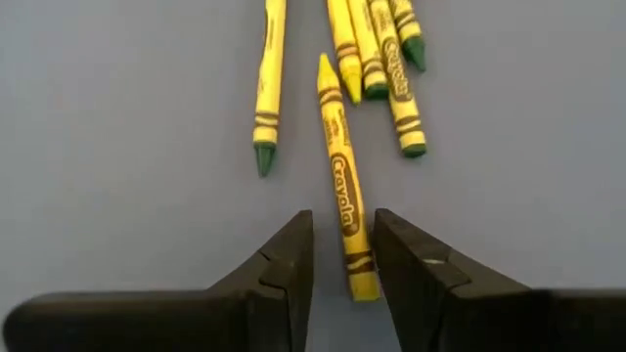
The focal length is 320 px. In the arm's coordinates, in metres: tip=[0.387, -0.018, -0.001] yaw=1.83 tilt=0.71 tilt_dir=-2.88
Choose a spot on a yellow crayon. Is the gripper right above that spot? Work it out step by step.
Yellow crayon: at (344, 176)
Spot straight below the gripper: (342, 230)
Gap right in the image: about 0.000 m
Gap up in the image: about 0.017 m
Image right, in the arm's axes = (cos(yaw), sin(yaw)) = (cos(1.83), sin(1.83)) = (-0.256, 0.967)
Image up, in the arm's axes = (-sin(yaw), cos(yaw)) = (-0.967, -0.256)
Move = gap right * image right + gap up * image up = 0.000 * (-0.256, 0.967) + 0.017 * (-0.967, -0.256) = (-0.016, -0.004) m
Target = tip + move = (0.387, -0.018) + (-0.016, -0.004) = (0.371, -0.022) m
Length of the move = sqrt((-0.016)^2 + (-0.004)^2) = 0.016 m
Lined up (within 0.02 m)? 0.016 < 0.02, so yes
